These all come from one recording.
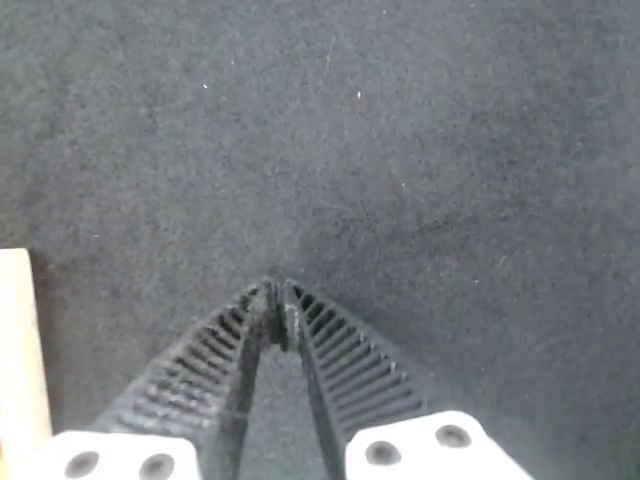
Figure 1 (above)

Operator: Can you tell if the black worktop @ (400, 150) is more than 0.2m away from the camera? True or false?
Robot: false
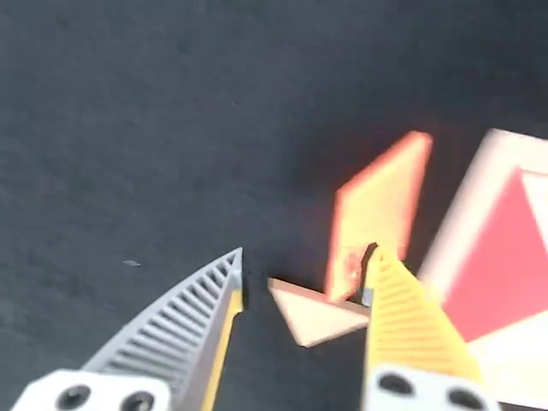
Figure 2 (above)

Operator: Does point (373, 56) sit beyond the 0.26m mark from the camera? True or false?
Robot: false
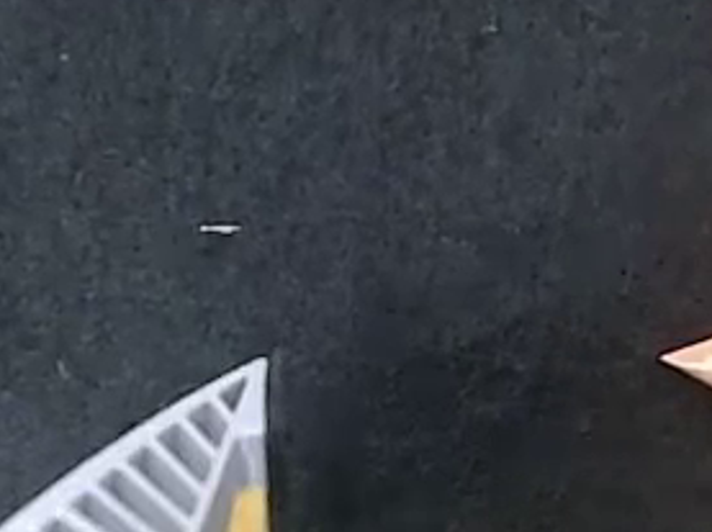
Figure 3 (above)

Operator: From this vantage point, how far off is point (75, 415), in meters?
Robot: 0.142m
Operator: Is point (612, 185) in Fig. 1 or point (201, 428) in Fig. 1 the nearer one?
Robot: point (201, 428) in Fig. 1
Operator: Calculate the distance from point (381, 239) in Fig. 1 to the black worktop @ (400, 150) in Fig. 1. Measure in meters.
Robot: 0.029m
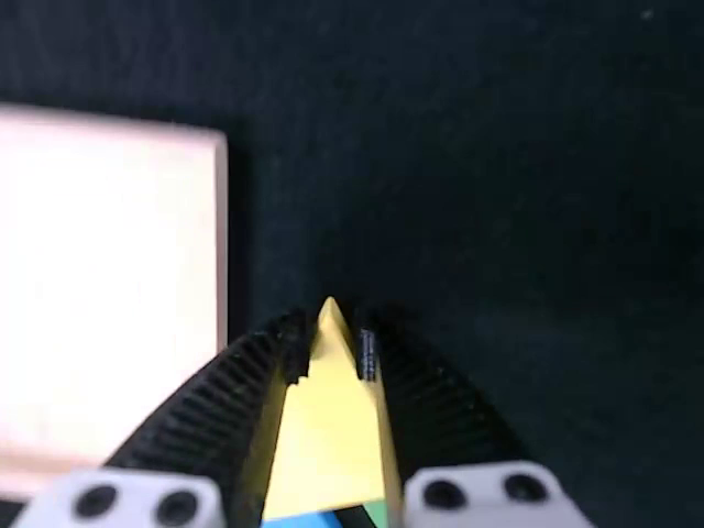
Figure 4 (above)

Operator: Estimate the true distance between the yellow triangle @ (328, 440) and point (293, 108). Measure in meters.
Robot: 0.093m
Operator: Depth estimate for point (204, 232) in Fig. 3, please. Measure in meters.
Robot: 0.142m
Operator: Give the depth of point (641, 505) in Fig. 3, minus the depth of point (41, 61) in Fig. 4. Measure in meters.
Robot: 0.045m
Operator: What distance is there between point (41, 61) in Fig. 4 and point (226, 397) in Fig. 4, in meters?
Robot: 0.079m
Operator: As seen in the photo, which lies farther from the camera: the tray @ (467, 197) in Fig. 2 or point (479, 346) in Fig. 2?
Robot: point (479, 346) in Fig. 2
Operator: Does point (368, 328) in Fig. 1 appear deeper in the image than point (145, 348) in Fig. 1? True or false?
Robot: false
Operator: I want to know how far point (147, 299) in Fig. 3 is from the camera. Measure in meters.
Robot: 0.142m
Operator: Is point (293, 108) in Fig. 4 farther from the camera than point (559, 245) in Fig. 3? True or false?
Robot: false
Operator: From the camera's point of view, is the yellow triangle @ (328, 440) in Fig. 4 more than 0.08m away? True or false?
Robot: true
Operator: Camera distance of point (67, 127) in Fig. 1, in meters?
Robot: 0.144m
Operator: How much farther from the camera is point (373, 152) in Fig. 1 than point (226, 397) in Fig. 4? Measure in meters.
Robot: 0.047m
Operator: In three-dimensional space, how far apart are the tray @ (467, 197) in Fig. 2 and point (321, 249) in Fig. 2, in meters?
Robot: 0.056m
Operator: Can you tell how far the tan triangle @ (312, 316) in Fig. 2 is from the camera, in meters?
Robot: 0.165m
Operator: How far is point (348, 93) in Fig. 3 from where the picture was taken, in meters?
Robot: 0.143m
